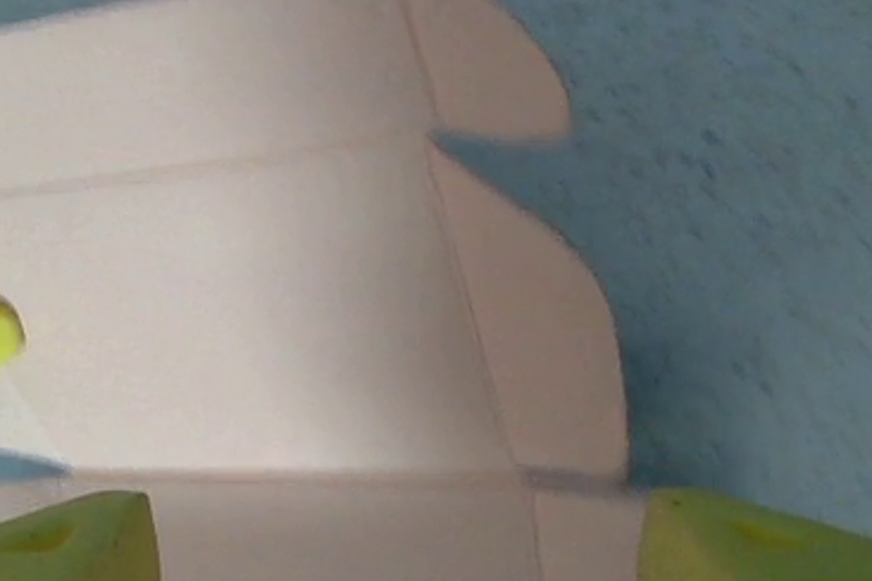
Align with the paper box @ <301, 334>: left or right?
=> Left.
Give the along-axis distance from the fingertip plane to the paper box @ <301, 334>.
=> 11.8 centimetres.
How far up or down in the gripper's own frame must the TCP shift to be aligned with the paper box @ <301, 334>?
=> 5.8 centimetres down.
